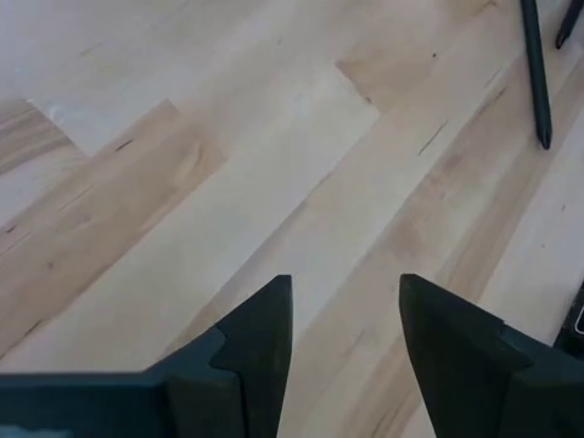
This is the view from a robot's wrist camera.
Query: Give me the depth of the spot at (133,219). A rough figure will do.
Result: The camera is 19 cm from the spot at (133,219).
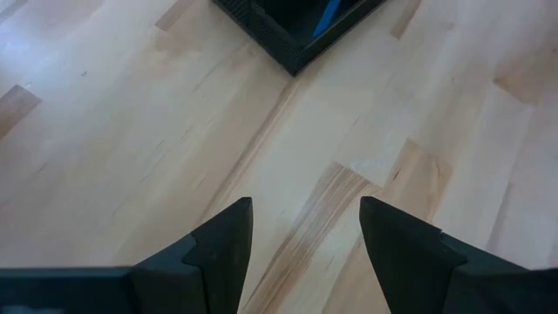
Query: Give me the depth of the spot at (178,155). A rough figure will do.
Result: The camera is 20 cm from the spot at (178,155).
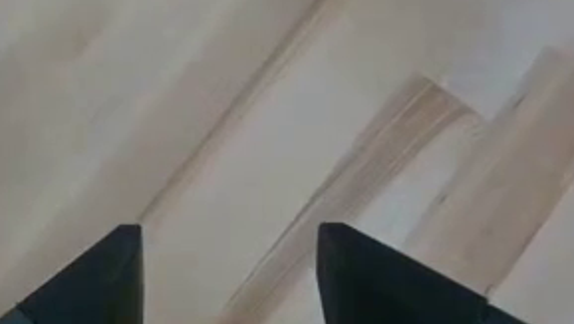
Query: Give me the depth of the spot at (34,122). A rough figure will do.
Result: The camera is 30 cm from the spot at (34,122).
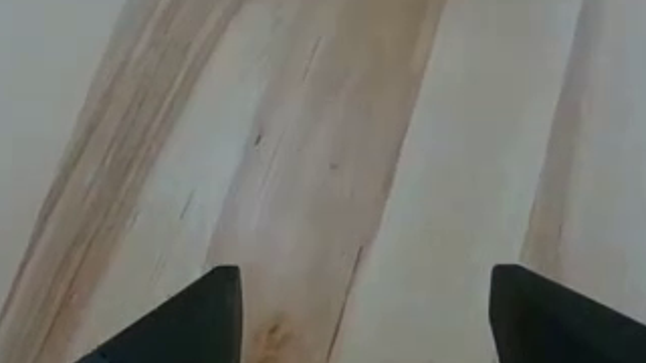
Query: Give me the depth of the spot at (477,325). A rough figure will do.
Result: The camera is 19 cm from the spot at (477,325).
